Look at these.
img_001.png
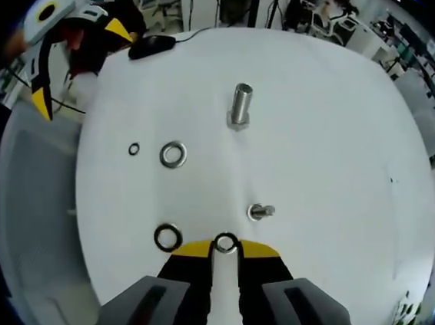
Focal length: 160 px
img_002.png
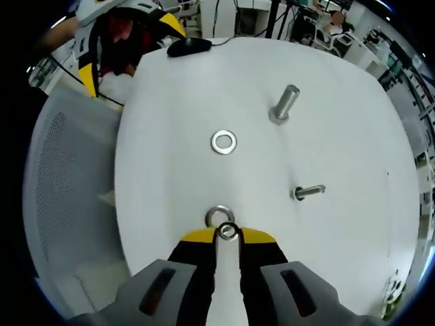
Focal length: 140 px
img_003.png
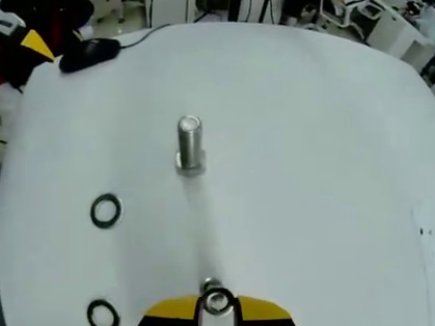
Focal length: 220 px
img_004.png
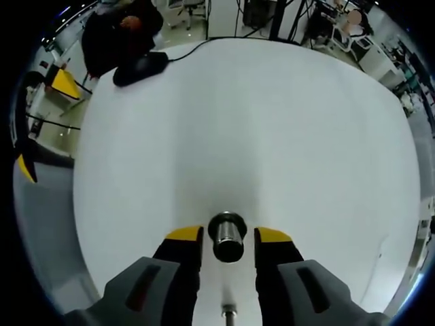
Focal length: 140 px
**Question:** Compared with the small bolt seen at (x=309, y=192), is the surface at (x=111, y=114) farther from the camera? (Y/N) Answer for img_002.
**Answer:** Y

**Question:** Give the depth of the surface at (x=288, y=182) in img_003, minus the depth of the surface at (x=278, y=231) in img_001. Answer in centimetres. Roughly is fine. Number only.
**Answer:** 5

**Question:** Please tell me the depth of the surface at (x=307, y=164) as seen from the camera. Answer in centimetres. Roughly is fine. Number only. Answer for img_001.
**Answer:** 20

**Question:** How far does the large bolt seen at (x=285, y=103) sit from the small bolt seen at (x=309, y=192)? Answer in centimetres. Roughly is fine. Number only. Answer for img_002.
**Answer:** 11

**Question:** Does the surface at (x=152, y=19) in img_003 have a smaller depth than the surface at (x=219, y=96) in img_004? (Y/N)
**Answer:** N

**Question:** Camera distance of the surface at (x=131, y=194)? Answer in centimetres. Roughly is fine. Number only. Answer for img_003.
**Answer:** 20

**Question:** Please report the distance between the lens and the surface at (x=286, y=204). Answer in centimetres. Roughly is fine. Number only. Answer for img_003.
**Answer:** 21

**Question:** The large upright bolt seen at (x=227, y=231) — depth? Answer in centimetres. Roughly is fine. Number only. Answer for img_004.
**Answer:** 9

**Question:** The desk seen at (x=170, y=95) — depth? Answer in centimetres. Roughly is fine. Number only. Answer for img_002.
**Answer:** 22

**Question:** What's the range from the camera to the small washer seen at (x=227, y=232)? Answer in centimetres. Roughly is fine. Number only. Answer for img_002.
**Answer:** 13

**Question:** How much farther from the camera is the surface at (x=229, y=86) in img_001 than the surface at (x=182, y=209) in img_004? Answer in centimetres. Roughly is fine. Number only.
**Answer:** 10

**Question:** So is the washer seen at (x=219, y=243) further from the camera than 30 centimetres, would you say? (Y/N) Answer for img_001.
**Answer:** N

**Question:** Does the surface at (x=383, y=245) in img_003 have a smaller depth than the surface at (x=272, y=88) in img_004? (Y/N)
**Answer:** N

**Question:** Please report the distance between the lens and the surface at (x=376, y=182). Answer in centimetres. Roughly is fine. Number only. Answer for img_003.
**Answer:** 24

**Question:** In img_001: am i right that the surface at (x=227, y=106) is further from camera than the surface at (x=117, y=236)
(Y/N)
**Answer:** Y

